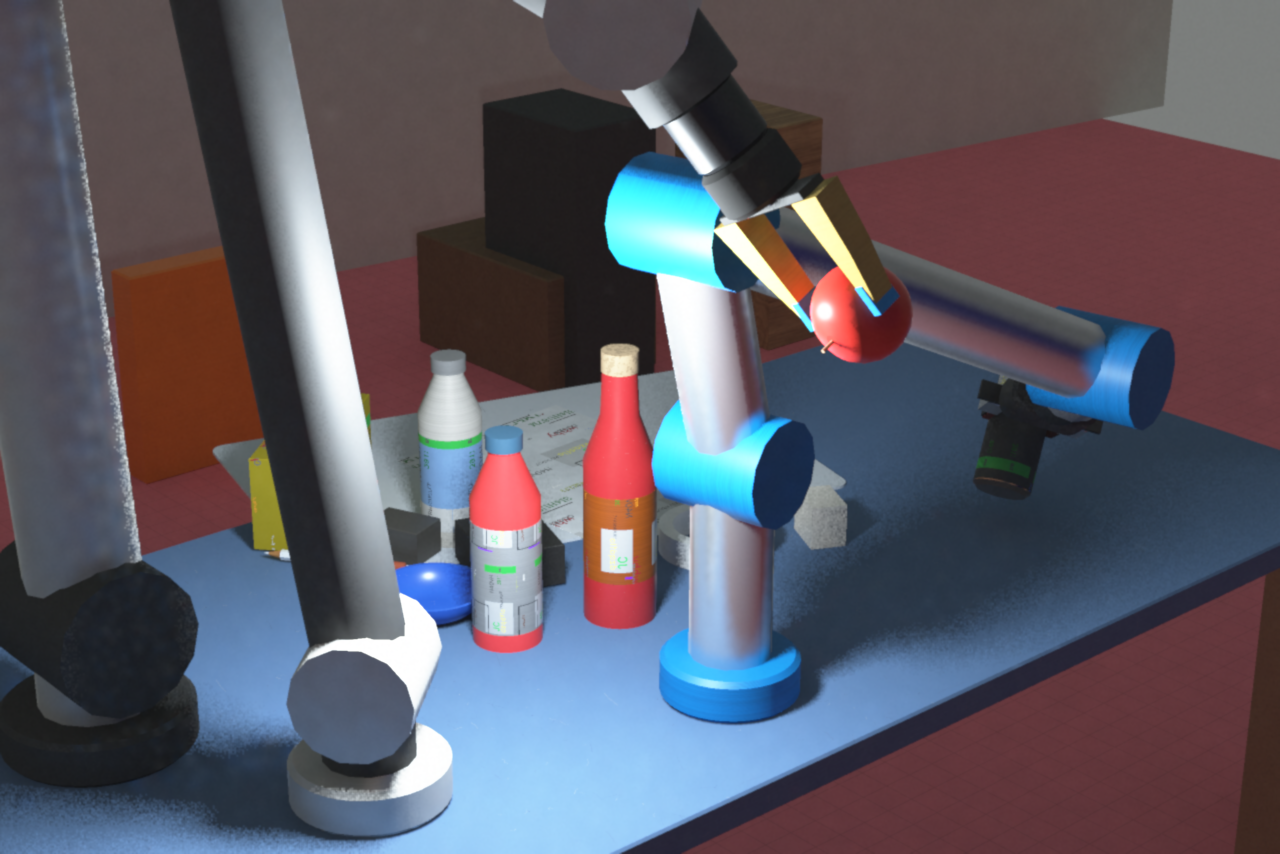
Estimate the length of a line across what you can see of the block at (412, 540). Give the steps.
Physical span ≈ 4.7 cm
Edge pixels: (411, 512), (413, 564)
Span in pixels = sqrt((413 - 411)^2 + (564 - 512)^2) = 52 px
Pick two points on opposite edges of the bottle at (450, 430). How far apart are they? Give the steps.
Physical span ≈ 17.6 cm
Edge pixels: (450, 350), (450, 547)
Span in pixels = 547 - 350 = 197 px
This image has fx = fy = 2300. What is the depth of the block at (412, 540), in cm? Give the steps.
Depth = focal length * physical span / span in pixels = 2300 * 4.7 / 52 = 207.9 cm
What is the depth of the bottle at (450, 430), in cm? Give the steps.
Depth = focal length * physical span / span in pixels = 2300 * 17.6 / 197 = 205.5 cm
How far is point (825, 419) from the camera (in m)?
2.318
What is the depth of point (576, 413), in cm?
232.3
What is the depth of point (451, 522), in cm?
201.0
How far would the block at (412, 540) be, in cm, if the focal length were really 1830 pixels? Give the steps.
Depth = focal length * physical span / span in pixels = 1830 * 4.7 / 52 = 165.4 cm
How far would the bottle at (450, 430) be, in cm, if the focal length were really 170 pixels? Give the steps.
Depth = focal length * physical span / span in pixels = 170 * 17.6 / 197 = 15.2 cm
